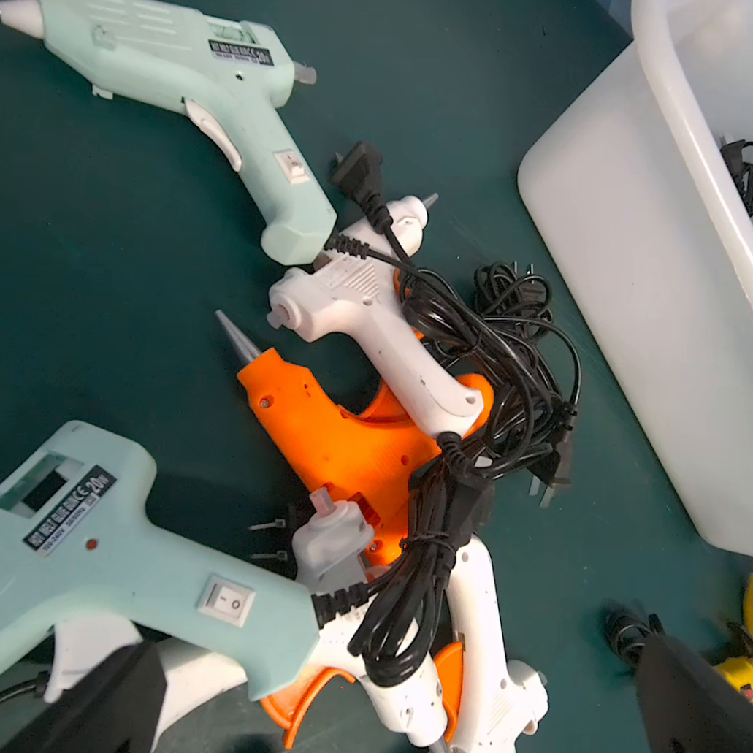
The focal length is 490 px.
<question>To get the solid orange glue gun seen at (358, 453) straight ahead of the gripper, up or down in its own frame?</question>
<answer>It's down in the gripper's frame.</answer>
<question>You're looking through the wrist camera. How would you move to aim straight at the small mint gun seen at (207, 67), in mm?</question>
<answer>The move is 80mm left and 100mm up.</answer>
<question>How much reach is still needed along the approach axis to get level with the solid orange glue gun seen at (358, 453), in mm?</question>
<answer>It's 109mm.</answer>
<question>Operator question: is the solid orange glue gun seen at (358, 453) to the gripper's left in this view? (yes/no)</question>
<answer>yes</answer>
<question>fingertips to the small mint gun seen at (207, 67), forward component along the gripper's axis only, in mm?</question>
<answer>It's 167mm.</answer>
